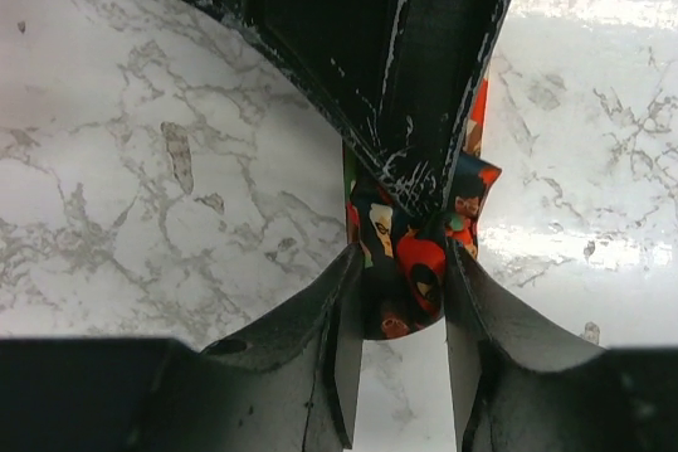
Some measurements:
In camera coordinates, the fabric near 404,248 has a depth of fifteen centimetres.
